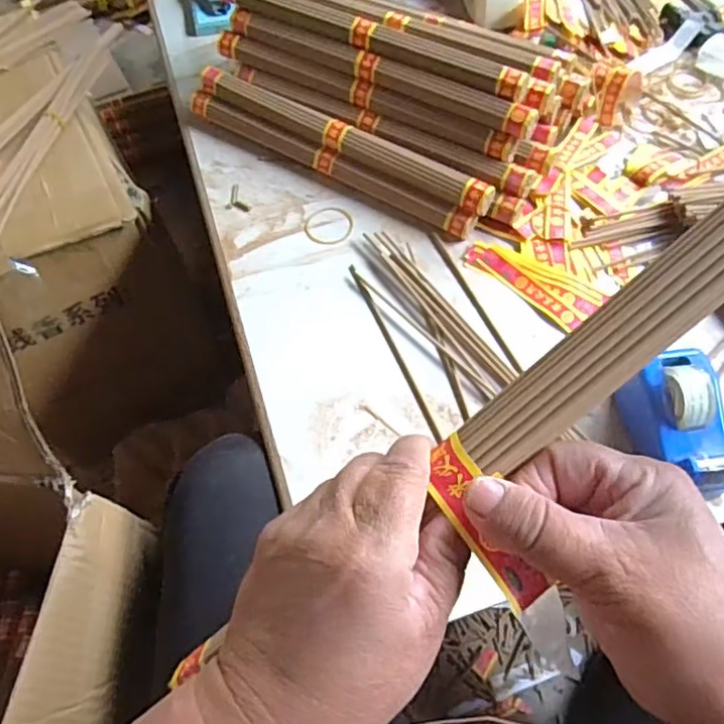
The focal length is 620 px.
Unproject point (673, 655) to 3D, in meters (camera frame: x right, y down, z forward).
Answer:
(0.094, 0.088, 0.185)

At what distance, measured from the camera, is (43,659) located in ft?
1.359

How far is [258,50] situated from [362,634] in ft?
1.911

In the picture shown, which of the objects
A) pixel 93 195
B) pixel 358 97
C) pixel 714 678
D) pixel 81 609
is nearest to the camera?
pixel 714 678

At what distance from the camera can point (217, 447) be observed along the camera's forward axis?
47.5 centimetres

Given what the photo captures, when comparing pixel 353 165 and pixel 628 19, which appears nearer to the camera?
pixel 353 165

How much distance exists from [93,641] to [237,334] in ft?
0.830

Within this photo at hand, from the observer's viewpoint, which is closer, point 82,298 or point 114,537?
point 114,537

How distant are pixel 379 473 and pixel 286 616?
0.058m

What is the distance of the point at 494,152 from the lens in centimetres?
54.4

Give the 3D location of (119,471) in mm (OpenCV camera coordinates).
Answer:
(-322, 145, 817)

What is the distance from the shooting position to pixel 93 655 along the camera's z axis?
0.445 meters

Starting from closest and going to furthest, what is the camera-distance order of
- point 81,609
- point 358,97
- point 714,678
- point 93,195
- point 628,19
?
1. point 714,678
2. point 81,609
3. point 358,97
4. point 93,195
5. point 628,19

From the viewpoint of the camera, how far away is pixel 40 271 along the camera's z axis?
633 mm

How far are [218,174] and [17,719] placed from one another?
472 mm

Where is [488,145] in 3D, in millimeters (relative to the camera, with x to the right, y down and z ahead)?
(112, -191, 543)

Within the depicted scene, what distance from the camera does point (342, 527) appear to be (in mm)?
211

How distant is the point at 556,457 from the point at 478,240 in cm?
36.5

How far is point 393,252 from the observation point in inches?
21.54

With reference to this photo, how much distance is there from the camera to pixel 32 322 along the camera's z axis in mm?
662

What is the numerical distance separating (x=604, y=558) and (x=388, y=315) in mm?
343

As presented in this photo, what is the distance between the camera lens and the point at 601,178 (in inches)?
23.27

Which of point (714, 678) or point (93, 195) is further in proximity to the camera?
point (93, 195)
